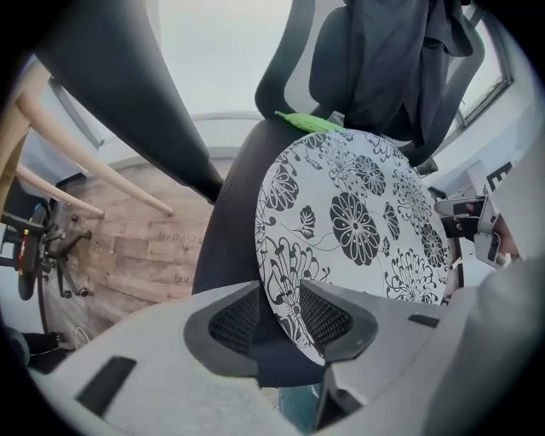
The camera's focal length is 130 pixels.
Which has the larger distance to the camera, point (168,222) or point (277,304)?
Point (168,222), it's more distant.

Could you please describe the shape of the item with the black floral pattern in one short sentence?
It is round.

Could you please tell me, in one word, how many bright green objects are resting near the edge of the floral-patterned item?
One

Please identify which of point (341,221) and point (188,209) is nearest the camera.
That would be point (341,221).

Answer this for the image: the spot at (357,231) closer to the camera than point (317,129)?
Yes.

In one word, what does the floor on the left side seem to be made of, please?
Wood

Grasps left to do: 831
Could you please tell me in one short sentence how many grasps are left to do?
There are 831 grasps left to do.

Which of point (244,106) or point (295,205) is the shorter distance from the camera?
It's point (295,205).

